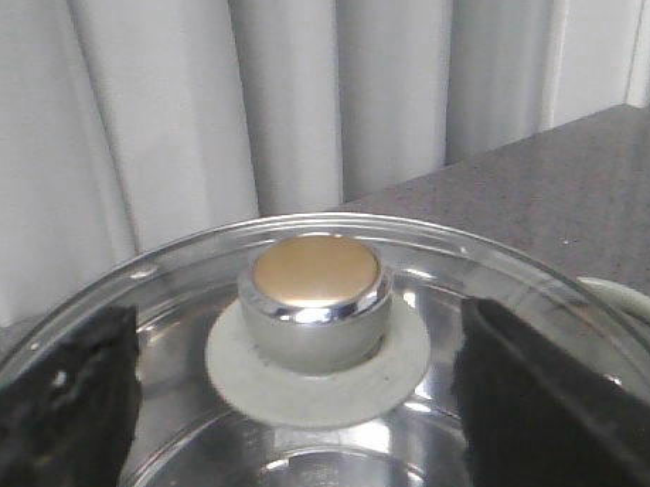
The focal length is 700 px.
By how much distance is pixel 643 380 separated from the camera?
0.253m

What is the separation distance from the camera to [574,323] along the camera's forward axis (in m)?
0.283

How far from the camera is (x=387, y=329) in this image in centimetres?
21.6

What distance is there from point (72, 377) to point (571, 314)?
9.31 inches

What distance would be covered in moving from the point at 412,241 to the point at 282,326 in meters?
0.148

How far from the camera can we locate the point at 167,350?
0.303 m

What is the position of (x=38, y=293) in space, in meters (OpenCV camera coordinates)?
(-0.211, 0.037, 0.514)

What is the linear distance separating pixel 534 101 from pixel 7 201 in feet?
1.682

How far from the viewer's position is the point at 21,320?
0.508 metres

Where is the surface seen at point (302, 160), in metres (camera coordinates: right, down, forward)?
(-0.020, -0.072, 0.603)

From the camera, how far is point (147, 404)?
0.303m

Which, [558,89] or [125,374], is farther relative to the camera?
[558,89]

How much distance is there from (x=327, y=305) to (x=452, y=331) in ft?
0.443

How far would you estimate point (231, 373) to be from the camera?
20.4 cm

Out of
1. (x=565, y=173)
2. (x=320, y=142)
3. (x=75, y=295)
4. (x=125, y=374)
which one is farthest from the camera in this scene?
(x=565, y=173)

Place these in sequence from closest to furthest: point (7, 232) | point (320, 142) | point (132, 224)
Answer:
1. point (7, 232)
2. point (132, 224)
3. point (320, 142)

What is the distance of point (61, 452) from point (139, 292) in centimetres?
22.8

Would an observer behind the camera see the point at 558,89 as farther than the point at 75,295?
Yes

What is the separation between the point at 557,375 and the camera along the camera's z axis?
89mm

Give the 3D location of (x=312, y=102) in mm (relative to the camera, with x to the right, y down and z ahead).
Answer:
(-10, -117, 574)

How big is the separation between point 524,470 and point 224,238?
0.813 feet

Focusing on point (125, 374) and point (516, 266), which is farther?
point (516, 266)

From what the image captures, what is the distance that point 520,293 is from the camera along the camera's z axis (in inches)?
11.82
